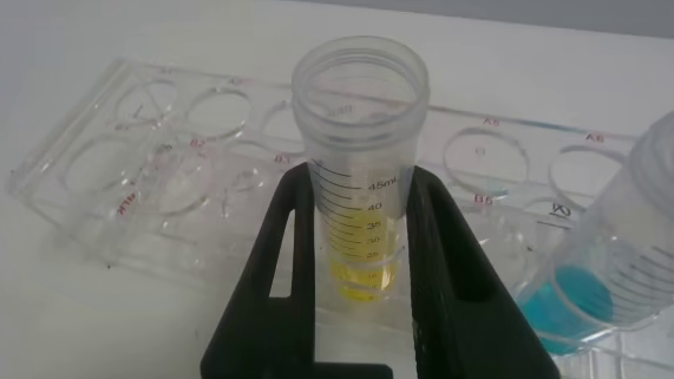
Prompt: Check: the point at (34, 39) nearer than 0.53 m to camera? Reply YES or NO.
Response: YES

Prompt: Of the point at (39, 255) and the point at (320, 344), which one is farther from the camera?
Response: the point at (39, 255)

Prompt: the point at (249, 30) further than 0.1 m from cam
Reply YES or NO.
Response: YES

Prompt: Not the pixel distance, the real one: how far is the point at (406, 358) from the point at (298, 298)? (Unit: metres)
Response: 0.109 m

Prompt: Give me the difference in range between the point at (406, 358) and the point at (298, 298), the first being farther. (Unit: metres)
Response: 0.088 m

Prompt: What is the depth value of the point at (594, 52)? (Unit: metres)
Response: 0.273 m

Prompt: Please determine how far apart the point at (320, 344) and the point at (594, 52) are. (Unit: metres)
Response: 0.270 m

